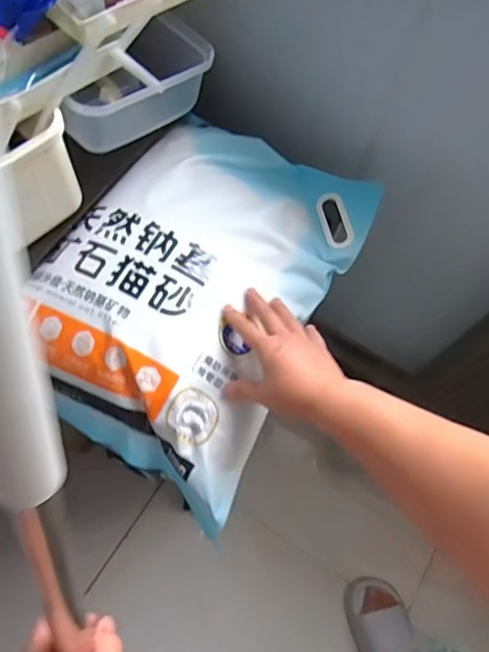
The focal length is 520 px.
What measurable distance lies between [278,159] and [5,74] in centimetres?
35.2

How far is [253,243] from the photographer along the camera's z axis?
23.56 inches

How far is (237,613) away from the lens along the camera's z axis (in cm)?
139.9

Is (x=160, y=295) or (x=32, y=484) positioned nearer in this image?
(x=32, y=484)

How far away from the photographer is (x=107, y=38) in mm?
475

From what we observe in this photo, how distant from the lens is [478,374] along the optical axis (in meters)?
0.802

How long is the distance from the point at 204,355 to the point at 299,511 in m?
0.933

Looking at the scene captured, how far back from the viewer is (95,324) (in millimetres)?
525

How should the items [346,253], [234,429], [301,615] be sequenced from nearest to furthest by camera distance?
[234,429]
[346,253]
[301,615]

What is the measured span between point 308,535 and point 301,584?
0.425 feet

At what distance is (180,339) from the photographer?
530 mm

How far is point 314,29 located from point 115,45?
0.293 meters

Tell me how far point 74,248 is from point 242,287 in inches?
7.39

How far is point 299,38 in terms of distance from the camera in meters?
0.680

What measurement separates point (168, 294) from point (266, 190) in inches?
8.00

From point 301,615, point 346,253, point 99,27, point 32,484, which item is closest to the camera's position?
point 32,484

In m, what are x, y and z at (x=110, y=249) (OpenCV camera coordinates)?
(-0.143, -0.082, 0.559)

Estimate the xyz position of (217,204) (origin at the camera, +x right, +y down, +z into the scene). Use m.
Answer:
(-0.031, -0.141, 0.603)

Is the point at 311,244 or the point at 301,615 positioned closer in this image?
the point at 311,244

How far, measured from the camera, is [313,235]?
67.4 cm

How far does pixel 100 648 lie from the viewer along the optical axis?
0.365 m

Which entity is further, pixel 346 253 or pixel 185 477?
pixel 346 253

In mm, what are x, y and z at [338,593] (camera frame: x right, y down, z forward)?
(229, 654, 1278)
